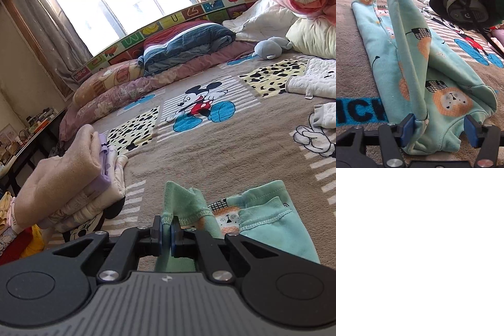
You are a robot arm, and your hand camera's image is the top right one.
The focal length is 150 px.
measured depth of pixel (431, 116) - 176 millimetres.
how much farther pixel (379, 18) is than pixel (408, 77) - 158 millimetres.
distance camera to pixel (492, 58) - 477 millimetres.
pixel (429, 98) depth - 197 millimetres.
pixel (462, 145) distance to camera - 175 millimetres.
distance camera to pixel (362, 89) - 171 millimetres.
